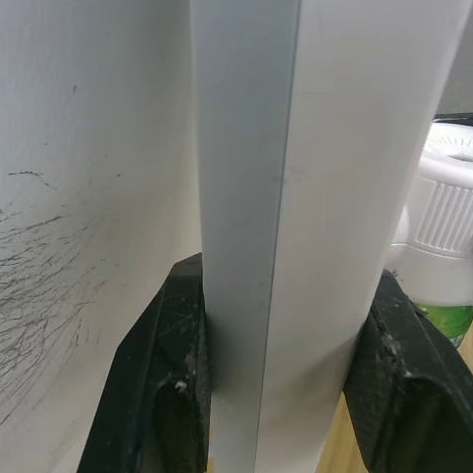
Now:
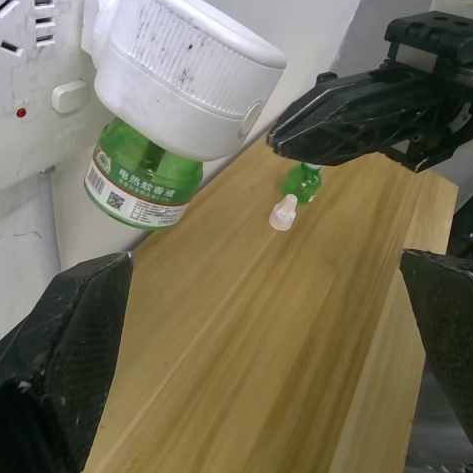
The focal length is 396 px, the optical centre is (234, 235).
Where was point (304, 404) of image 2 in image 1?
out of view
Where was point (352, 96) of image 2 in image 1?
moved
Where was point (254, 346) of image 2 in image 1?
out of view
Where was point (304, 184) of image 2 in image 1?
hidden
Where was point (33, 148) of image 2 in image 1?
hidden
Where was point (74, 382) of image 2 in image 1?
on the gripper
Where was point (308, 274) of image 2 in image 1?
hidden
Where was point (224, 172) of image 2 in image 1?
hidden
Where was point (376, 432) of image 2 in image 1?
out of view
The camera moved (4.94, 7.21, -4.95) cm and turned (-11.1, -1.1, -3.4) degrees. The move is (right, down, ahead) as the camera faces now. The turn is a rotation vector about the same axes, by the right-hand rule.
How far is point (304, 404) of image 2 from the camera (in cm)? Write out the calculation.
In image 1: out of view, so can't triangulate
Depth by eye ≈ 31.7 cm
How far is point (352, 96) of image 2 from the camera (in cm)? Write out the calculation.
In image 1: it moved, so can't triangulate
Depth by eye ≈ 13.7 cm
